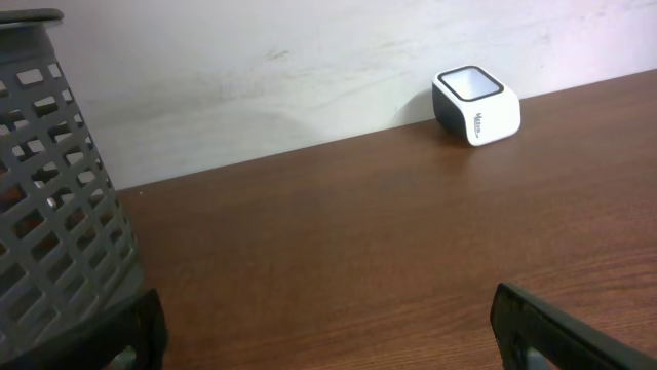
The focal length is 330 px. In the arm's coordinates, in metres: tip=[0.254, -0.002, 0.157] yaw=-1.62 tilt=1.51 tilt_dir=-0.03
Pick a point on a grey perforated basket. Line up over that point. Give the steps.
Grey perforated basket: at (69, 265)
Going straight down, the gripper lands: below the picture
Gap right in the picture ≈ -0.248 m
Gap up in the picture ≈ 0.146 m
Picture right, in the arm's axes = (cos(yaw), sin(yaw)) = (cos(-1.62), sin(-1.62)) = (-0.049, -0.999)
Picture up, in the arm's axes = (-sin(yaw), cos(yaw)) = (0.999, -0.049)
Move = gap right * picture right + gap up * picture up = -0.248 * (-0.049, -0.999) + 0.146 * (0.999, -0.049) = (0.158, 0.241) m
New position = tip + move = (0.254, -0.002) + (0.158, 0.241) = (0.412, 0.239) m
Distance to move = sqrt(0.158^2 + 0.241^2) = 0.288 m
Already lined up (within 0.02 m)? 0.288 >= 0.02, so no
